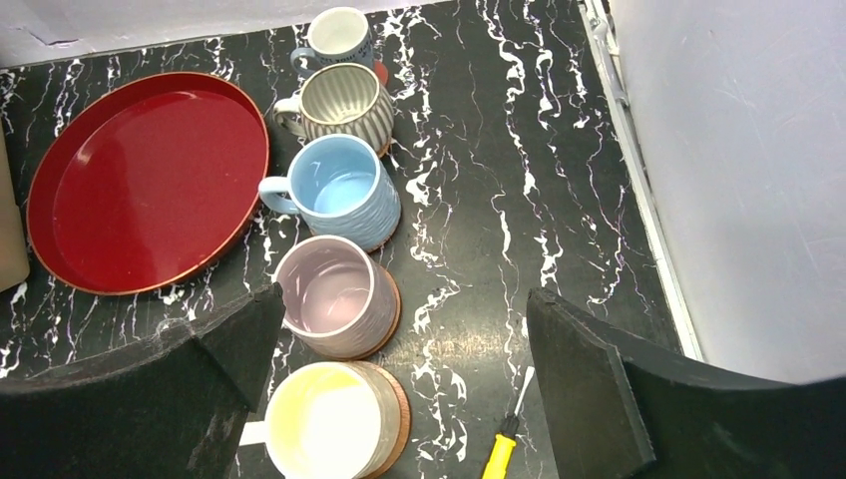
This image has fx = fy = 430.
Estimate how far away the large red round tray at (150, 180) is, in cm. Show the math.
True size ≈ 30.2 cm
Edge pixels: (37, 257), (260, 113)
Apparent size = sqrt((260 - 37)^2 + (257 - 113)^2) = 265 px
Distance = focal length * true size / apparent size = 430 * 30.2 / 265 = 49.0 cm
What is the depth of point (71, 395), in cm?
5.9
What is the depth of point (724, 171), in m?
0.370
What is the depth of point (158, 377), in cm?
7.9
